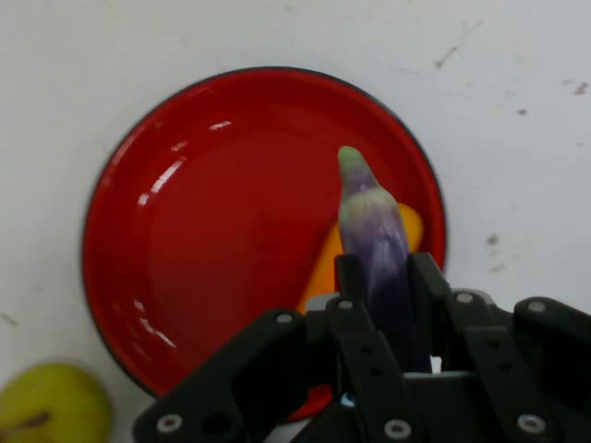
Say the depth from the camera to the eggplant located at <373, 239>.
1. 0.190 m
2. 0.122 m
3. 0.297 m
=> 1. 0.190 m
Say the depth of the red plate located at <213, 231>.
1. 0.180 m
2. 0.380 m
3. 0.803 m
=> 2. 0.380 m
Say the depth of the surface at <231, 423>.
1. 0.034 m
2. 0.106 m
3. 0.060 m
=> 2. 0.106 m
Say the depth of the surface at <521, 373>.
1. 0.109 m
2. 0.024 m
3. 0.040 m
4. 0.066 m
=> 1. 0.109 m
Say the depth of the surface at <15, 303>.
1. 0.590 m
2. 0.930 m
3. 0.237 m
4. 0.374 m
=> 4. 0.374 m
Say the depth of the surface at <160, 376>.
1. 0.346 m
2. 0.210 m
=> 1. 0.346 m
